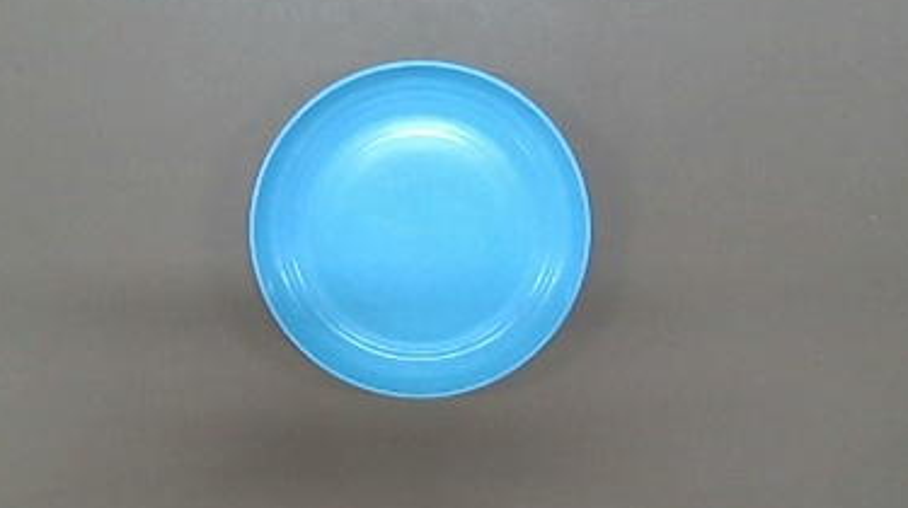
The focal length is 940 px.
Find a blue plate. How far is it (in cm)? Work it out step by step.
Position in the image: (422, 209)
Edges: (250, 228), (589, 228)
Apparent size = 589 - 250 = 339 px
Physical size ≈ 19.7 cm
Depth = focal length · physical size / apparent size = 940 · 19.7 / 339 = 54.6 cm
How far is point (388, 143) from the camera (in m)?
0.55
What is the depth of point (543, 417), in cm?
59.4
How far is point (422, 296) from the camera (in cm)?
56.9
